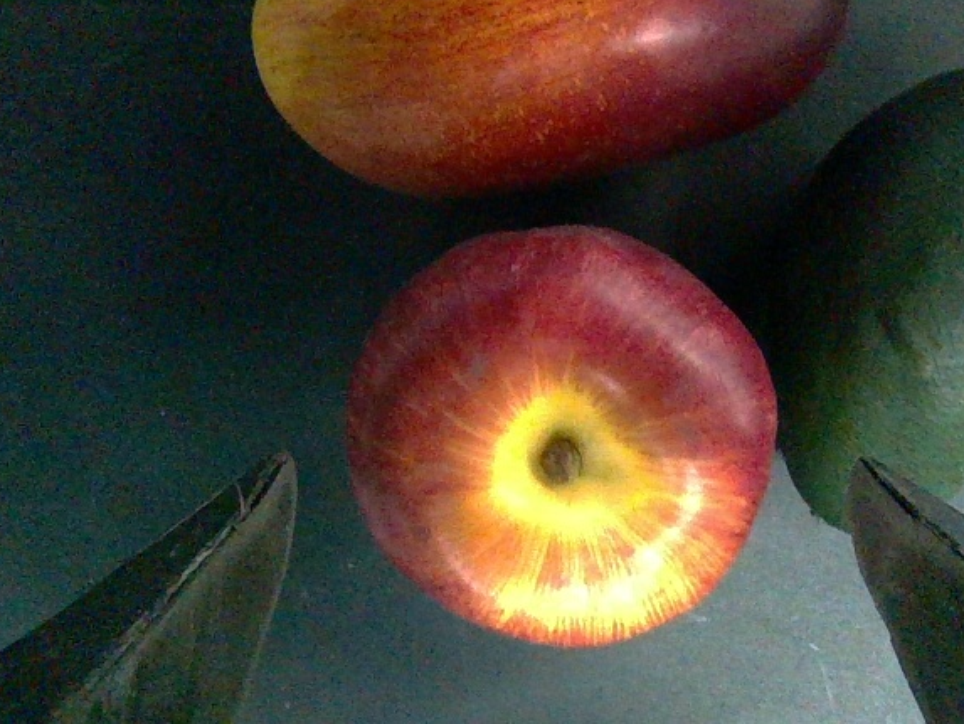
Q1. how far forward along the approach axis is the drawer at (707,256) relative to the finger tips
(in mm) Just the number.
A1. drawer not found

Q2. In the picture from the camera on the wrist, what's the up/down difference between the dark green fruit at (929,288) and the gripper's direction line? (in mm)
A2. 20 up

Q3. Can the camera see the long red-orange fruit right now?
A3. yes

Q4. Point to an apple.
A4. (562,436)

